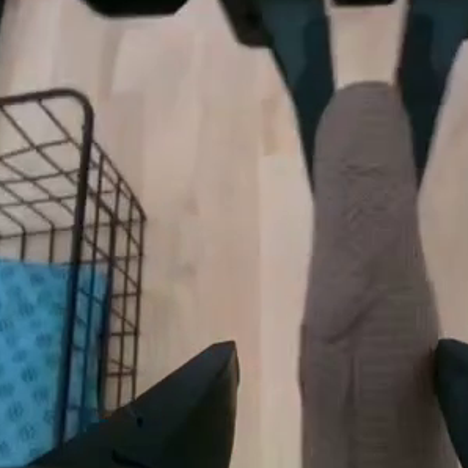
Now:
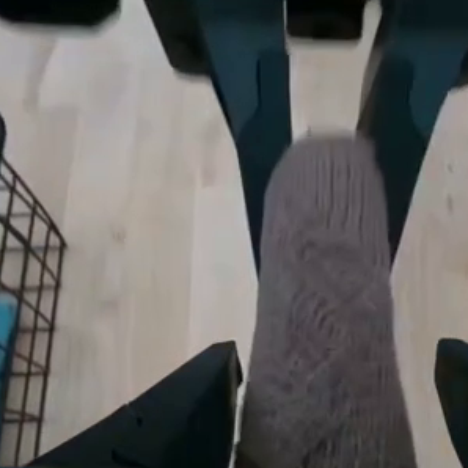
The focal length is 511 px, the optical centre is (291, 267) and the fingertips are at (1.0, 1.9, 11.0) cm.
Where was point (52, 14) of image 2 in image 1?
[139, 6]
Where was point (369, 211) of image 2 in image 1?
[398, 140]
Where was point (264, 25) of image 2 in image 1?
out of view
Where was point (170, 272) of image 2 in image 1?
[238, 236]
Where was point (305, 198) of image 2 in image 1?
[345, 131]
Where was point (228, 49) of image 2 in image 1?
[281, 18]
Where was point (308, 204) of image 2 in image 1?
[348, 136]
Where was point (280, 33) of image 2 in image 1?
[321, 0]
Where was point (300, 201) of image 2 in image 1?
[342, 134]
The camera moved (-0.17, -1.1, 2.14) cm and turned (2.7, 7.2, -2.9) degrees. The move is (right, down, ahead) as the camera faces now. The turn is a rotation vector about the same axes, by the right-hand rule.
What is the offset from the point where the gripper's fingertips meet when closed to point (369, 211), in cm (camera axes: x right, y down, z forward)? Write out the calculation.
Same point in image 1: (398, 140)
Lens distortion: small
Corrected for the turn = (398, 140) rotated by (-2.7, -7.2, 2.9) degrees = (337, 171)
Disparity in y = 171 - 211 = -40 px
Pixels from centre = 171 - 267 = -96 px
Depth = (focal length × move down - pixels from centre × move ahead) / disparity = (511 × (-1.1) - (-96) × 2.14) / (-40) = (-562.1 - (-205.44)) / (-40) = -356.66 / (-40) = 8.9 cm
Right of the camera = (x - centre x) × depth / focal length = (369 - 291) × 8.9 / 511 = 1.4 cm
Down from the camera = (y - centre y) × depth / focal length = (211 - 267) × 8.9 / 511 = -1.0 cm
Offset = (right, down, depth) - fingertips = (1.4, -1.0, 8.9) - (1.0, 1.9, 11.0) = (0.4, -2.9, -2.1) cm
Between the fingers? no
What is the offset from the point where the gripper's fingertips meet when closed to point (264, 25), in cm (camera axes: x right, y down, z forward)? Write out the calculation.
Same point in image 1: out of view, so can't triangulate
Depth by eye ≈ 9.9 cm
Right of the camera = (x - centre x) × depth / focal length = (264 - 291) × 9.9 / 511 = -0.5 cm
Down from the camera = (y - centre y) × depth / focal length = (25 - 267) × 9.9 / 511 = -4.7 cm
Offset = (right, down, depth) - fingertips = (-0.5, -4.7, 9.9) - (1.0, 1.9, 11.0) = (-1.5, -6.6, -1.1) cm
Between the fingers? no
